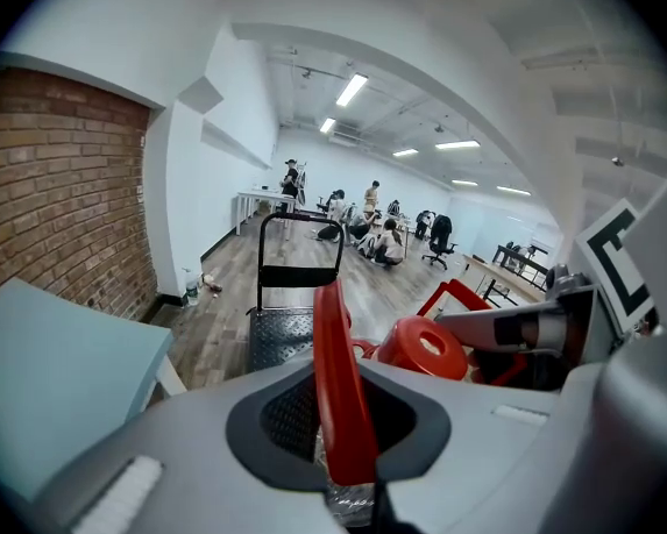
<question>Tell me if the point at [225, 260] is beyond 3 m from the camera. (yes/no)</question>
<answer>No.</answer>
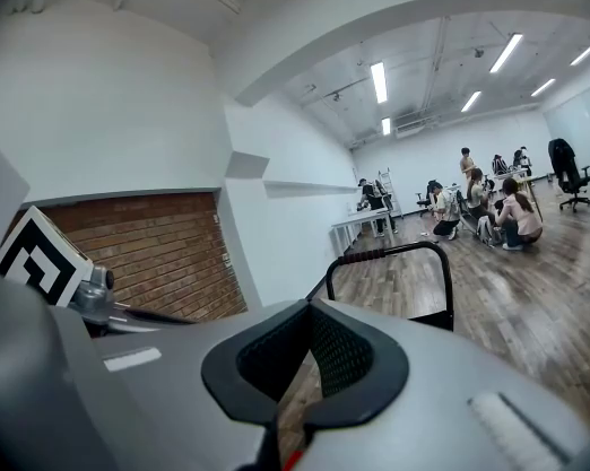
<question>Tell me if the point at [298, 290] is beyond 0.96 m from the camera. (yes/no)</question>
<answer>Yes.</answer>
